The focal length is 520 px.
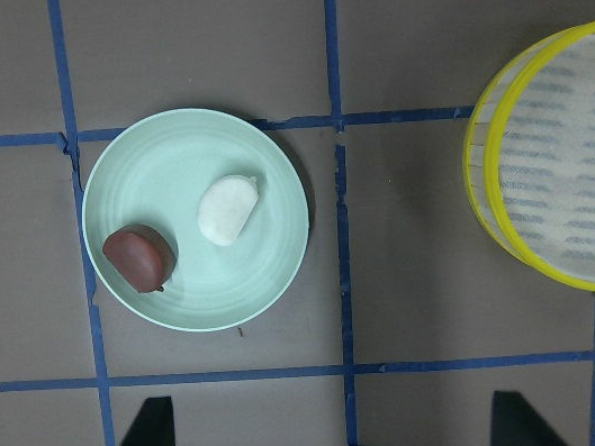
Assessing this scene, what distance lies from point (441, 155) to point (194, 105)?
0.746 feet

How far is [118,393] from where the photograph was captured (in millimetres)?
511

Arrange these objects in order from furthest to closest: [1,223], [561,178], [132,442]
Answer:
[1,223]
[561,178]
[132,442]

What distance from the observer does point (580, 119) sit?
444 millimetres

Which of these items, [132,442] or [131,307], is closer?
[132,442]

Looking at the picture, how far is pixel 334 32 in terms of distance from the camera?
45.6 cm

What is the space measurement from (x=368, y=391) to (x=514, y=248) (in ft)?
0.64

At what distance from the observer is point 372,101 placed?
46.6 cm

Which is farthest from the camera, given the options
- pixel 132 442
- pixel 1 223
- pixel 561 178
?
pixel 1 223

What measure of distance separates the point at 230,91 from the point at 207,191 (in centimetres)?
9.4

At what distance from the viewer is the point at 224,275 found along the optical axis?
48.9 cm

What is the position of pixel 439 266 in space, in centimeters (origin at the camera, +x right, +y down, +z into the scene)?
(13.3, 4.1, 49.2)

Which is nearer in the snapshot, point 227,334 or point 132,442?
point 132,442

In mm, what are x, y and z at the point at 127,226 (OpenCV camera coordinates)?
(-151, 3, 463)

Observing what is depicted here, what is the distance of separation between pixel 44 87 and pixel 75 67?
0.03 meters

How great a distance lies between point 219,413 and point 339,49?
364mm

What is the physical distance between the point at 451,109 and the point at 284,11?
0.17 metres

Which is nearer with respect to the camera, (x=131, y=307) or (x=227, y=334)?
(x=131, y=307)

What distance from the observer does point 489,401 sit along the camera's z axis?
1.691 ft

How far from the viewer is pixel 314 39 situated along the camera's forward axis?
0.46m

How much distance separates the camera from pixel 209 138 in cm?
46.5

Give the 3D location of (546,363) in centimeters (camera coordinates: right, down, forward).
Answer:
(24.1, 13.6, 50.9)

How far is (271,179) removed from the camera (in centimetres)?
46.8
